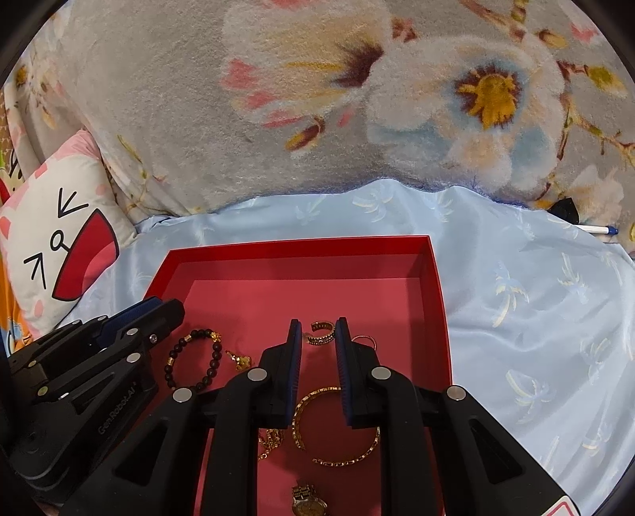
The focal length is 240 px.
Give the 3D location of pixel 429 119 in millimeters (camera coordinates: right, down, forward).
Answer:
(105, -141, 188)

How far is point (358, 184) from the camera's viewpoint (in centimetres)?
28.7

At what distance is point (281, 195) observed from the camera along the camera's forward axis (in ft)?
1.04

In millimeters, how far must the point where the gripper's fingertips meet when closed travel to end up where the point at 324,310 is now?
69

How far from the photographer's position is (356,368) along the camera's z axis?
3.30 inches

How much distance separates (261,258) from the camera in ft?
0.68

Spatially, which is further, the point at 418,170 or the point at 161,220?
the point at 161,220

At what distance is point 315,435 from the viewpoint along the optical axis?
0.446ft

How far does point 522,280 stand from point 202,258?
298mm

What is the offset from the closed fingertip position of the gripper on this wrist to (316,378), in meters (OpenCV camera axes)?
(-0.003, 0.044, 0.034)

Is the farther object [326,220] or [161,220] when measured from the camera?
[161,220]

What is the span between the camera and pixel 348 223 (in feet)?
0.82

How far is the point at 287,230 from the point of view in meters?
0.28

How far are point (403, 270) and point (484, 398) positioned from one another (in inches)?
4.84

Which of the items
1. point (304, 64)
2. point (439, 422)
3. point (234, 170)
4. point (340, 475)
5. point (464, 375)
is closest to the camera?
point (439, 422)

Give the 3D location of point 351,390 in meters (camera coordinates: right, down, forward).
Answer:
(0.011, 0.041, 0.075)

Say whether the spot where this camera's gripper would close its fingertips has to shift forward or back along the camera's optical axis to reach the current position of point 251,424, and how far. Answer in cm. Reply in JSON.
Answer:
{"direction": "back", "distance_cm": 7.2}

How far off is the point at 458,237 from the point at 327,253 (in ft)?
0.40

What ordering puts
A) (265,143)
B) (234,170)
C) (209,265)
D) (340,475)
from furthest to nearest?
(234,170), (265,143), (209,265), (340,475)

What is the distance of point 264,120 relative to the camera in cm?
22.8

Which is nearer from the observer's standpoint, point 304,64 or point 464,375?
point 464,375

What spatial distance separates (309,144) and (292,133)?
0.90 inches

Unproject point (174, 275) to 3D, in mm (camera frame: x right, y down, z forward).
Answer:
(-151, 9, 223)

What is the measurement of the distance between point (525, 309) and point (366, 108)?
0.752 ft

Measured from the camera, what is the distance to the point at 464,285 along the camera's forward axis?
17.5 centimetres

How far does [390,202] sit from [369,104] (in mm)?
101

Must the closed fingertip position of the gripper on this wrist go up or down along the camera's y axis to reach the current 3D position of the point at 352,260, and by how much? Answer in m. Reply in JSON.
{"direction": "up", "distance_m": 0.042}
